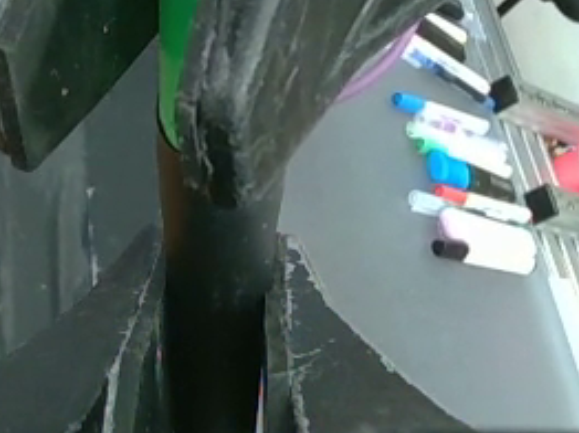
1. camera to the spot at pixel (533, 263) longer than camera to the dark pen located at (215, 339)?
Yes.
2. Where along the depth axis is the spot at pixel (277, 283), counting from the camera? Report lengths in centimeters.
11.4 cm.
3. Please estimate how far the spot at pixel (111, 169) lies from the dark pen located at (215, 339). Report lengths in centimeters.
33.6 cm.
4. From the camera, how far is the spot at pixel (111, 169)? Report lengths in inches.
17.4 in.
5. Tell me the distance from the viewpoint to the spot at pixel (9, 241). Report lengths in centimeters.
39.0 cm.
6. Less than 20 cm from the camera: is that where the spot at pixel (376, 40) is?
Yes.
